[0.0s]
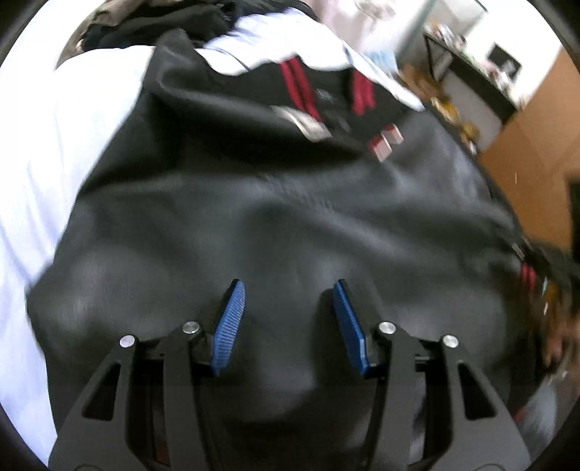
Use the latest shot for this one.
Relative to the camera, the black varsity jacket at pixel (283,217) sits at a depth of 0.159 m.
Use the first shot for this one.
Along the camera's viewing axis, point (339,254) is 0.150 m out.
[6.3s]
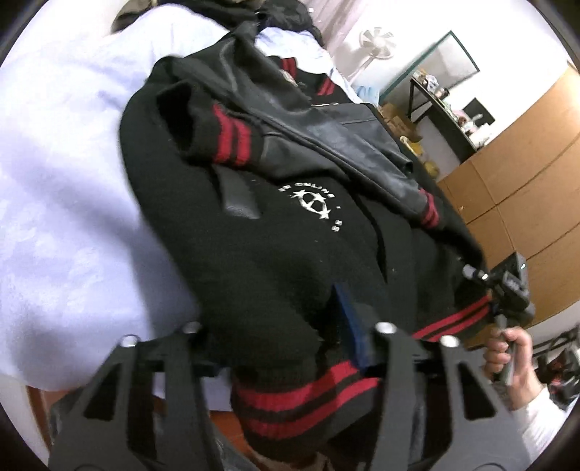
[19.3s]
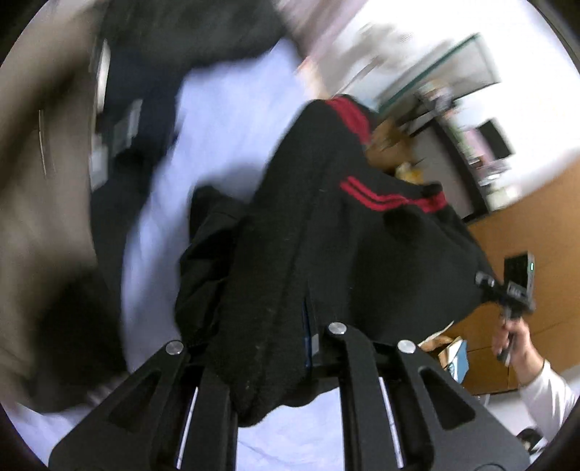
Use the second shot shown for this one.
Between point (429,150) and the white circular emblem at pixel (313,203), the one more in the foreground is the white circular emblem at pixel (313,203).
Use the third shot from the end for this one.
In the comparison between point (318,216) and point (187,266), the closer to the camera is point (187,266).
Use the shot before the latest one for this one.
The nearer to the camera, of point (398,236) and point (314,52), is point (398,236).
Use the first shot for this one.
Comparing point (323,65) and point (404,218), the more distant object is point (323,65).
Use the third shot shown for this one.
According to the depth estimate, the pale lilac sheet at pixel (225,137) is 0.337 m from the camera.
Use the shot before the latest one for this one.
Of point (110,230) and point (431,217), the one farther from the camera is point (431,217).
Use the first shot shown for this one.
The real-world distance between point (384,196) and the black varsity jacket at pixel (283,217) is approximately 0.095 m.
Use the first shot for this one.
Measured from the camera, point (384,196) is 0.184 m away.
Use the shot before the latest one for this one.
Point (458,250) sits 0.304 m from the camera.
